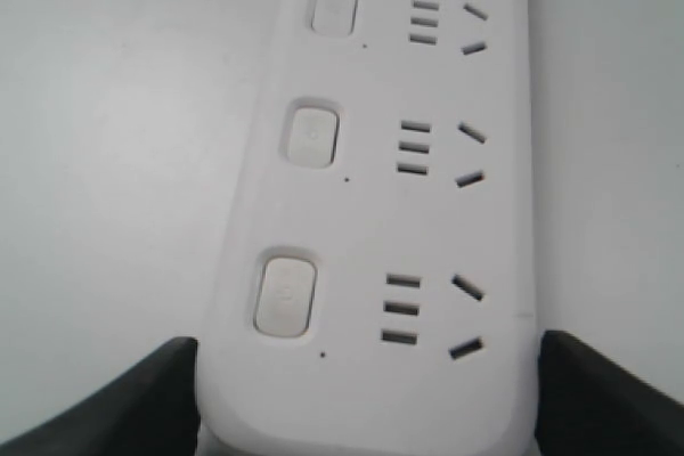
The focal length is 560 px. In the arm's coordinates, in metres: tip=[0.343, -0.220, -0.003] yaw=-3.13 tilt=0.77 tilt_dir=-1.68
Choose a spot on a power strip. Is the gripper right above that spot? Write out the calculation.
Power strip: pixel (376, 227)
Going straight down, the gripper lands at: (370, 397)
Error right in the picture ≈ 0.000 m
Error up in the picture ≈ 0.036 m
Picture right, in the arm's axes = (cos(yaw), sin(yaw)) = (cos(-3.13), sin(-3.13)) = (-1.000, -0.012)
Picture up, in the arm's axes = (-sin(yaw), cos(yaw)) = (0.012, -1.000)
Move = error right × picture right + error up × picture up = 0.000 × (-1.000, -0.012) + 0.036 × (0.012, -1.000) = (0.000, -0.036) m
Goal = tip + move = (0.343, -0.220) + (0.000, -0.036) = (0.343, -0.256) m
Length of the move = √(0.000² + (-0.036)²) = 0.036 m
Lined up (within 0.02 m)? 0.036 ≥ 0.02, so no
